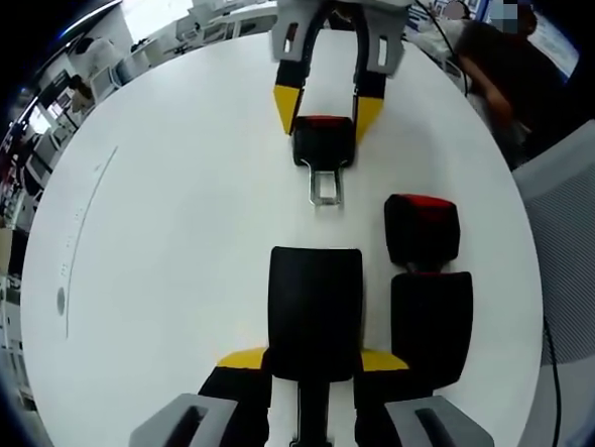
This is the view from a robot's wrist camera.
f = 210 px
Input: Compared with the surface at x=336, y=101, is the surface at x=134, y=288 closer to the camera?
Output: yes
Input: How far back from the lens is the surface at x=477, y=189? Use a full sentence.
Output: The surface at x=477, y=189 appears at a camera distance of 0.159 meters.
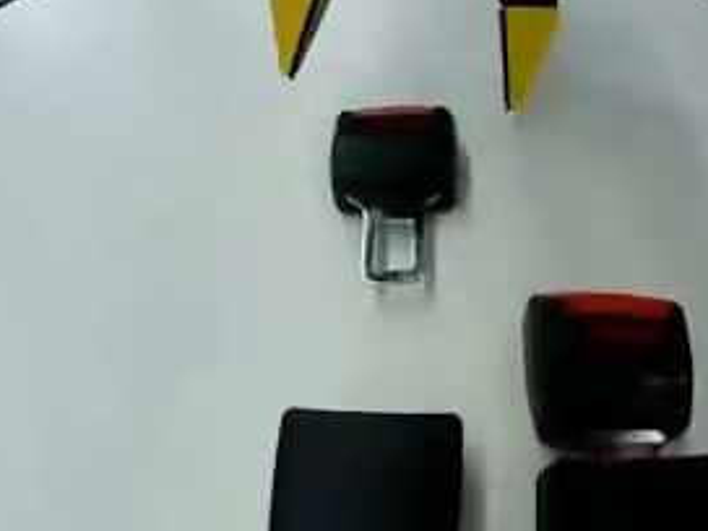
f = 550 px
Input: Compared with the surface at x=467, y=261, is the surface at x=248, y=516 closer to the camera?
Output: yes
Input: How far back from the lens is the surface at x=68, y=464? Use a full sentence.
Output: The surface at x=68, y=464 appears at a camera distance of 0.179 meters.
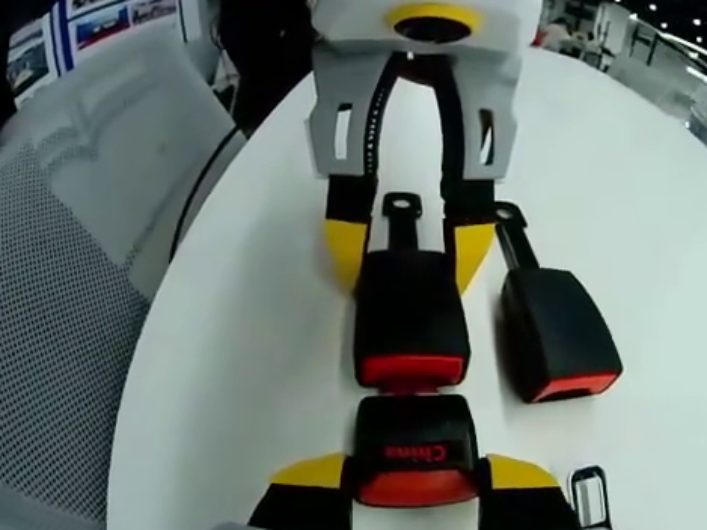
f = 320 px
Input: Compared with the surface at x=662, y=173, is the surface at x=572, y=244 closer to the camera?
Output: yes
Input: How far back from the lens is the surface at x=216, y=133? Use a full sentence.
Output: The surface at x=216, y=133 appears at a camera distance of 0.329 meters.
